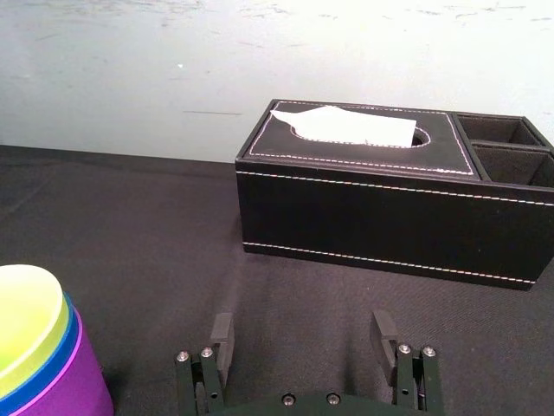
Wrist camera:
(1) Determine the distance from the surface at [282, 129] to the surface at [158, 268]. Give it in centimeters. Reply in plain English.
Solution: Just about 16.0 centimetres.
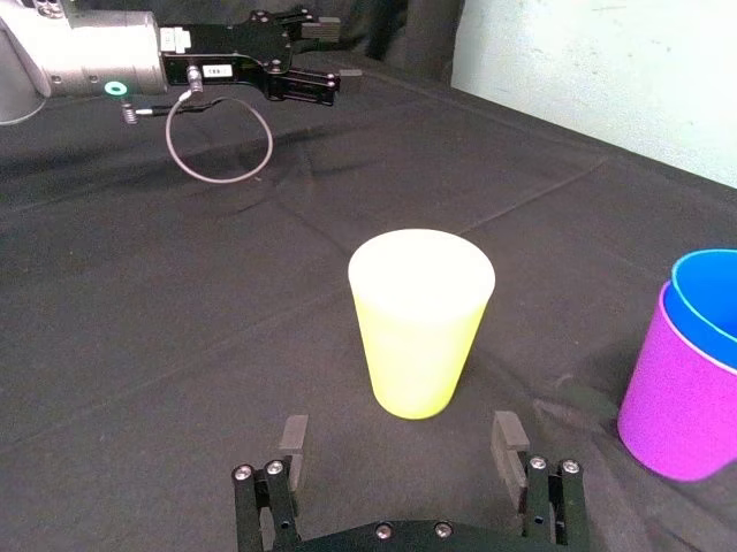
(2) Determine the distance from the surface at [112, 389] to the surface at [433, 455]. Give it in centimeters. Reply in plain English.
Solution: Just about 18.1 centimetres.
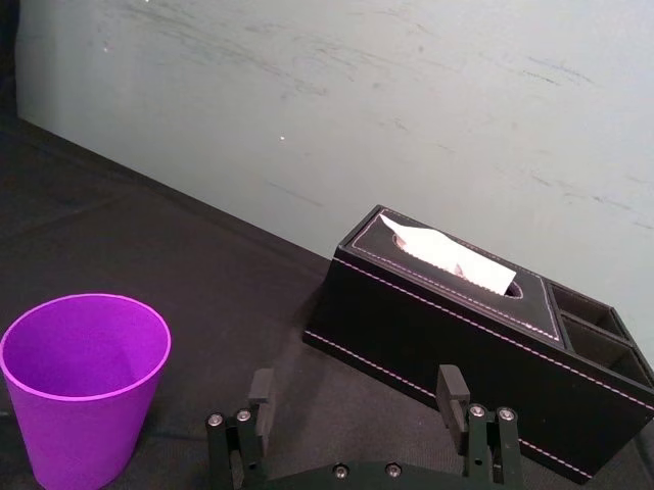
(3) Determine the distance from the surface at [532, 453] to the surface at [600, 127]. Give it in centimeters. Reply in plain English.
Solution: Just about 46.9 centimetres.
